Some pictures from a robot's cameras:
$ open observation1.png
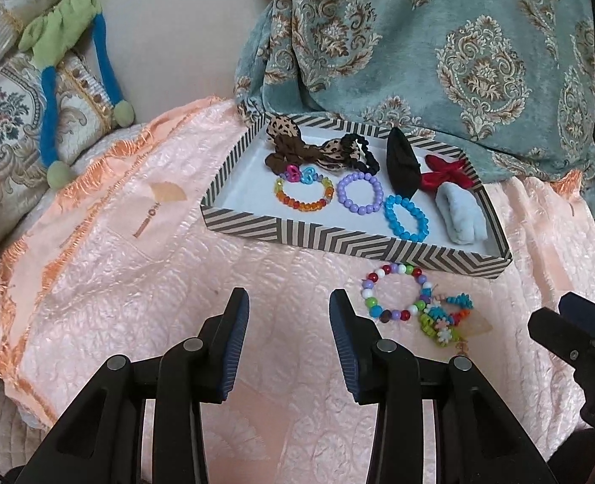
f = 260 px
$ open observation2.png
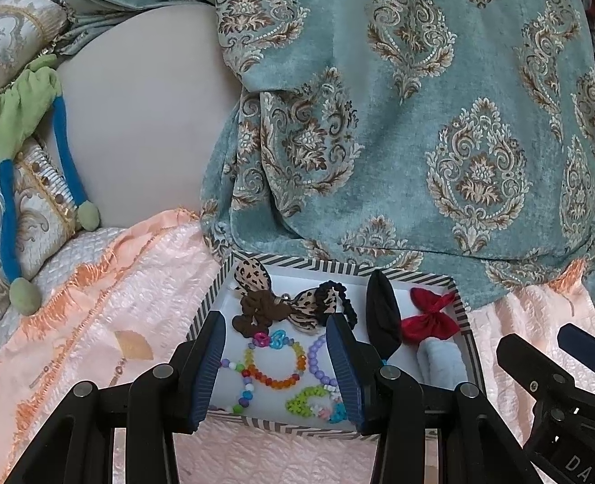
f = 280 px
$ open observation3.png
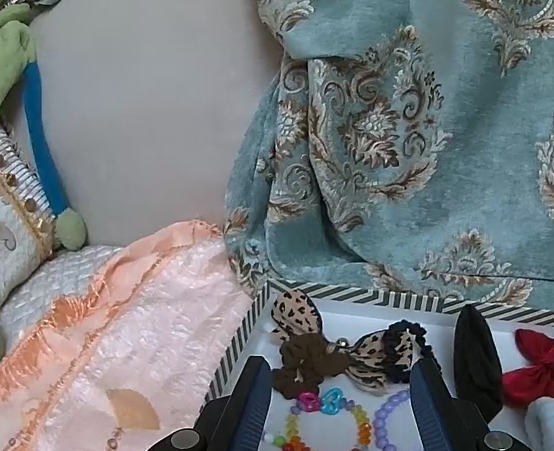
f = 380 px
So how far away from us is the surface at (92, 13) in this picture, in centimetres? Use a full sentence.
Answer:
From the lens, the surface at (92, 13) is about 52 centimetres away.
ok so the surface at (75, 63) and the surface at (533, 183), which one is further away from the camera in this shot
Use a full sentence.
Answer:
Of the surface at (75, 63) and the surface at (533, 183), the more remote from the camera is the surface at (75, 63).
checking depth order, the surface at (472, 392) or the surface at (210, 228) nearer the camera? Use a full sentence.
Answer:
Looking at the surface at (472, 392) and the surface at (210, 228), the camera sits closer to the surface at (472, 392).
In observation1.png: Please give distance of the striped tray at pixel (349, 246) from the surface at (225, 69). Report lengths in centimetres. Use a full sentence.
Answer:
The vector from the striped tray at pixel (349, 246) to the surface at (225, 69) has a length of 49 centimetres.
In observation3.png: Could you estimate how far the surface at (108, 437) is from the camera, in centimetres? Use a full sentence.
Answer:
Relative to the camera, the surface at (108, 437) sits at a depth of 29 centimetres.
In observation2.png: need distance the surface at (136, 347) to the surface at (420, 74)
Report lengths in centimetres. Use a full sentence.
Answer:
The vector from the surface at (136, 347) to the surface at (420, 74) has a length of 58 centimetres.
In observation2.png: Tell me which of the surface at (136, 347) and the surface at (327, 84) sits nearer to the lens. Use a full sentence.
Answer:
Between the surface at (136, 347) and the surface at (327, 84), the one closer to the camera is the surface at (136, 347).
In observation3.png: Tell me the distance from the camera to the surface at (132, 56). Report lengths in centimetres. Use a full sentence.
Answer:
Relative to the camera, the surface at (132, 56) sits at a depth of 52 centimetres.
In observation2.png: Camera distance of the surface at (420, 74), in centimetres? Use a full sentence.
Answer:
The distance from the camera to the surface at (420, 74) is 36 centimetres.
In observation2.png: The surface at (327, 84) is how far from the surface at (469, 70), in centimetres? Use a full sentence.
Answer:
The surface at (469, 70) and the surface at (327, 84) are 26 centimetres apart.
